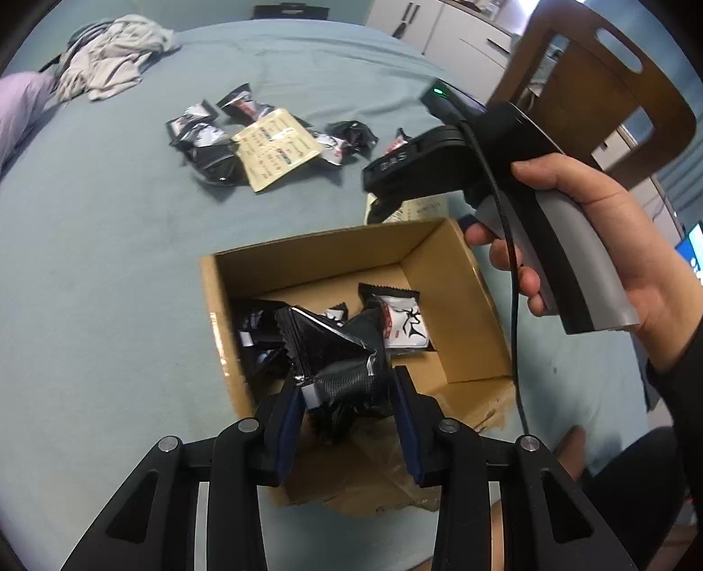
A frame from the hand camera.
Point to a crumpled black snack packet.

(335,353)

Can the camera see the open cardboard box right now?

Yes.

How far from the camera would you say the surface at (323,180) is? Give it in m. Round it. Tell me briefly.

Somewhere near 0.27 m.

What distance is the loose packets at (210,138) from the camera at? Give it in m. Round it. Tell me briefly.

0.22 m from the camera.

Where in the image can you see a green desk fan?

The camera can't see the green desk fan from here.

